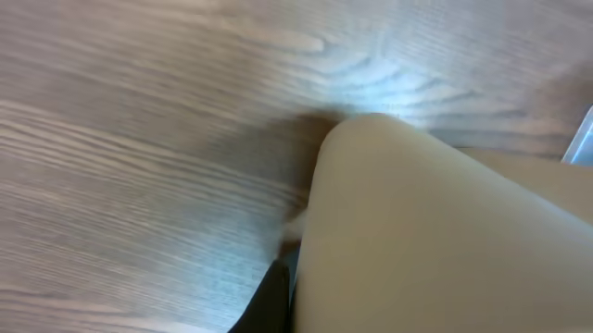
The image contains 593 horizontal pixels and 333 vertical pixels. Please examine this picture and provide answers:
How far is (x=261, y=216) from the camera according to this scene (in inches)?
10.59

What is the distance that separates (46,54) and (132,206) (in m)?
0.137

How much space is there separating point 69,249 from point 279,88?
0.237 meters

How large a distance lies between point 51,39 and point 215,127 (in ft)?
0.464

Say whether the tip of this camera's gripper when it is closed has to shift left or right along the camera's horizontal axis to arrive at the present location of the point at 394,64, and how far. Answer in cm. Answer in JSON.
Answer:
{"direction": "right", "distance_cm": 8.0}

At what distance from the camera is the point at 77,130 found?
0.247 meters

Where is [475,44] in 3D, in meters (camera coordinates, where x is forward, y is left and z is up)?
(0.246, -0.147, 0.102)

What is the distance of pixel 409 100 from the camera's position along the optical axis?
0.254 meters

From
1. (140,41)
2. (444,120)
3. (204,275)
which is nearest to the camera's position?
(140,41)

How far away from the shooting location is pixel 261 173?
0.857 ft

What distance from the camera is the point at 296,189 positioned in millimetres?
265

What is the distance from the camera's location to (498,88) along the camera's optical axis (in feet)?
0.835

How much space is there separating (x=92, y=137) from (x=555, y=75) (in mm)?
395

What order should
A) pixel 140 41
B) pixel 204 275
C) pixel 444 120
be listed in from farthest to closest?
pixel 204 275 → pixel 444 120 → pixel 140 41

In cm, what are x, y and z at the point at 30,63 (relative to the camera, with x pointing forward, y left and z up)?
(23.5, 21.1, 8.2)

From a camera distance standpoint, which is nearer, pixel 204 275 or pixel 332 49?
pixel 332 49

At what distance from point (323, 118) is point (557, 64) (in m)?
0.203

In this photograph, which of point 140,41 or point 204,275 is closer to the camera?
point 140,41

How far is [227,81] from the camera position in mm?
244

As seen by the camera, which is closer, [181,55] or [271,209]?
[181,55]

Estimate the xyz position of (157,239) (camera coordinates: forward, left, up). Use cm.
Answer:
(26.9, 12.7, -6.5)

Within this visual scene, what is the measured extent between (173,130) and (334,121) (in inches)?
5.32

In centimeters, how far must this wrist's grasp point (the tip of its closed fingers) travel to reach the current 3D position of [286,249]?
18.6

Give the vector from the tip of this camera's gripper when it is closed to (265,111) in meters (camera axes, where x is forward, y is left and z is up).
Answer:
(0.155, 0.026, 0.080)

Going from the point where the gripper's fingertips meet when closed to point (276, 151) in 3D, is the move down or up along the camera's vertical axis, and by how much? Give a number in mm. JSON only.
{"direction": "up", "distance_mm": 48}

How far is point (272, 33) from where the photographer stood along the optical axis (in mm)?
238

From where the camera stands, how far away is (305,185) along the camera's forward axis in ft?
0.868
